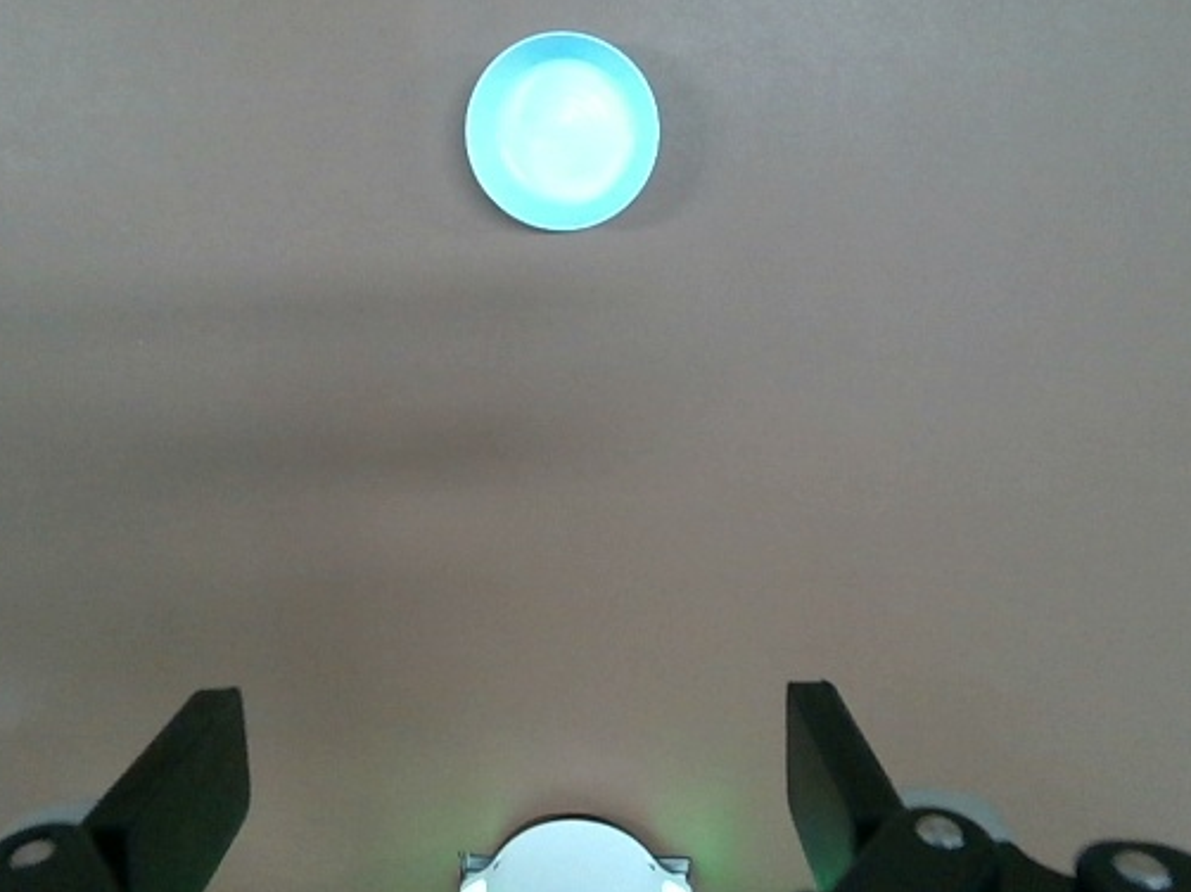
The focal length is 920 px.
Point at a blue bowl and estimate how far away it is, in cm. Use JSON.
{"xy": [563, 129], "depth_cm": 59.8}
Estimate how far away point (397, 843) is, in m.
0.758
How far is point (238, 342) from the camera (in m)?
0.656
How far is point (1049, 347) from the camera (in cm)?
62.5
